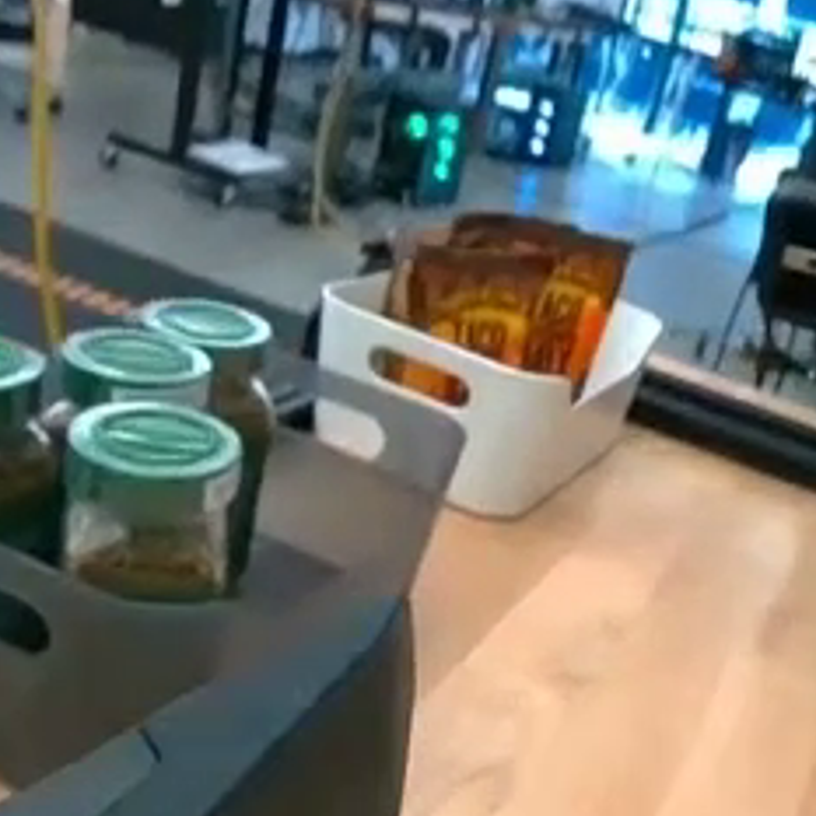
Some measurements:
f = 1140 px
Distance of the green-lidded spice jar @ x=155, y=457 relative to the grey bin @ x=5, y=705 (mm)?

roughly 88 mm

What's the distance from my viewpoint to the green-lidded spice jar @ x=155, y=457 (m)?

roughly 0.297 m

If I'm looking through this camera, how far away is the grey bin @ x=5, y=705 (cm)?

roughly 31.6 cm

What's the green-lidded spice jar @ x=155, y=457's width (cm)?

roughly 4.2 cm

